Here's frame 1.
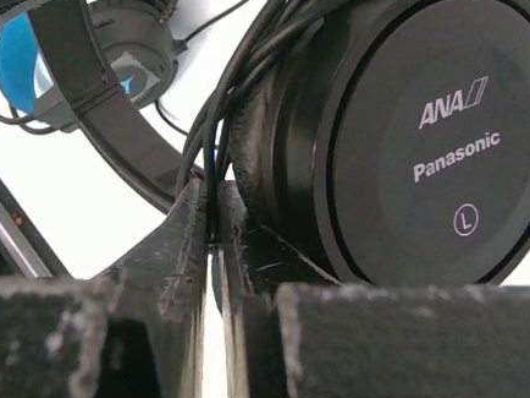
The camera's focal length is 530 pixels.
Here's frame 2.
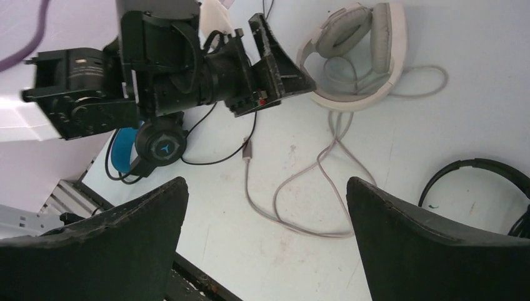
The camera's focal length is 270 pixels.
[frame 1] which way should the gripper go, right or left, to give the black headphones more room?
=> left
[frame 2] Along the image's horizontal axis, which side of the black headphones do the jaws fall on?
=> left
